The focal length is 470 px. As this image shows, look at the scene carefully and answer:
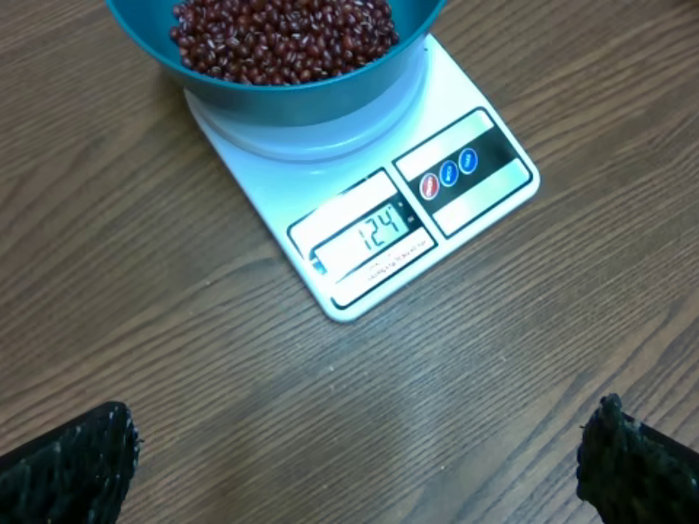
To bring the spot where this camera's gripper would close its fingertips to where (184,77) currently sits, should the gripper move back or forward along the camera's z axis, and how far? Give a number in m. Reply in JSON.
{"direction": "forward", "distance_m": 0.110}

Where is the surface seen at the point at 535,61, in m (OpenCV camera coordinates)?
(0.127, -0.136, 0.316)

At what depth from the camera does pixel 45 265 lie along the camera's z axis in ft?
0.93

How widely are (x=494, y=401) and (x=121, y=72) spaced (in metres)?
0.31

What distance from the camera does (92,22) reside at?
32.8 centimetres

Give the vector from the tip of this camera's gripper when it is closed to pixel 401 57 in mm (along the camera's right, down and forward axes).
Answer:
(20, -124, 113)

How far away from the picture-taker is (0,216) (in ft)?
0.96

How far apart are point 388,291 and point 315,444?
0.09 meters

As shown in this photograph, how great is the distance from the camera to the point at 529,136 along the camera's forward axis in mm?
301

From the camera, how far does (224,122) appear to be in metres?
0.26

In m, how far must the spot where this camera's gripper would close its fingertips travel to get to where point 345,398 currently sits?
0.17

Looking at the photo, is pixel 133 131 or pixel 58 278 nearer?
pixel 58 278

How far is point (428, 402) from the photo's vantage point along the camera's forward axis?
0.26 metres

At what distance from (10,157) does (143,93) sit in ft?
0.30

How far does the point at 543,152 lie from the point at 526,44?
0.08 meters

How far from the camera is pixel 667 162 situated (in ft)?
0.97

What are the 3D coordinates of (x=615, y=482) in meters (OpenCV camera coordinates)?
(0.049, 0.041, 0.085)

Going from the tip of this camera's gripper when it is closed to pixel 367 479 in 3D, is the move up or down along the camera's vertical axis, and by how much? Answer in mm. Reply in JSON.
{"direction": "down", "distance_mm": 82}

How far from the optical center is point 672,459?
0.07 m

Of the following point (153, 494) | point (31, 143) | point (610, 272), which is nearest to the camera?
point (153, 494)

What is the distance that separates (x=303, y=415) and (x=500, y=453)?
0.11m

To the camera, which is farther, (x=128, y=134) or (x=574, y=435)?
(x=128, y=134)

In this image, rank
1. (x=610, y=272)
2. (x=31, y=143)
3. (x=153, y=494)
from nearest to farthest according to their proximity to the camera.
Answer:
(x=153, y=494) → (x=610, y=272) → (x=31, y=143)

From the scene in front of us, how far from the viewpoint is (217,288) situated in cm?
27.9

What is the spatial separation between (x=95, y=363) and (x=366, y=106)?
208mm

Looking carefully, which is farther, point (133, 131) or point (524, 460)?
point (133, 131)

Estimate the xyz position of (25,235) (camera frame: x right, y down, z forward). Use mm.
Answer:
(-194, -16, 289)
